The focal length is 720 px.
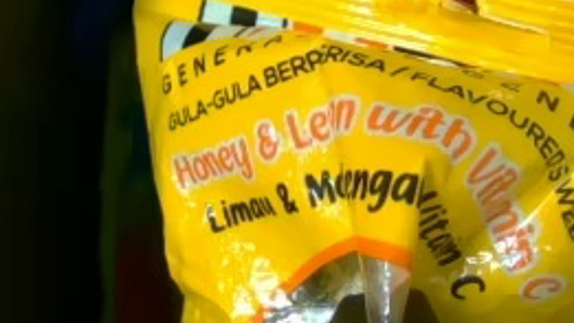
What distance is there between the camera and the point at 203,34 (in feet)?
0.37

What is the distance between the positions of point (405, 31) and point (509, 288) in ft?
0.12

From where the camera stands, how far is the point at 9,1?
105 millimetres

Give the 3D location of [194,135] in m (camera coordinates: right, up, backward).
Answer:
(-0.014, 0.004, -0.110)

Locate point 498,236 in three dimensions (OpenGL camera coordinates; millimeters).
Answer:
(28, -10, -93)

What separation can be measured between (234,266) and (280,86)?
26 mm

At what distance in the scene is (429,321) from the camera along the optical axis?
0.09 m

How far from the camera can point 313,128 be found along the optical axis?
101 millimetres

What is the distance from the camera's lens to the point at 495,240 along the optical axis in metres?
0.09

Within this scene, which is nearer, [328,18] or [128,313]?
[328,18]

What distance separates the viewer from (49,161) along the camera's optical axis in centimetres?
12.1

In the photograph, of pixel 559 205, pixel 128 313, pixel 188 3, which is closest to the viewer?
pixel 559 205

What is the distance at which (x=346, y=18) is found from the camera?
0.10 meters

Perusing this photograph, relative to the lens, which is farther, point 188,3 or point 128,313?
point 128,313

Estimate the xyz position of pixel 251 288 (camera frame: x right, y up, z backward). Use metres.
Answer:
(-0.004, -0.018, -0.103)

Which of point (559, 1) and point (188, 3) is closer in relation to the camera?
point (559, 1)

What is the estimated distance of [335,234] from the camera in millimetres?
98

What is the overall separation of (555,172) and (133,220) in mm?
79

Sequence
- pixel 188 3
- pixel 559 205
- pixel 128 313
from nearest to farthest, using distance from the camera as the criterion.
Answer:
pixel 559 205 < pixel 188 3 < pixel 128 313

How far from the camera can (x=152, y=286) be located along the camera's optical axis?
0.447 ft

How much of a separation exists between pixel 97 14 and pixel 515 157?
83mm

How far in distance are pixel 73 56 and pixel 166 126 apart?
2.8cm
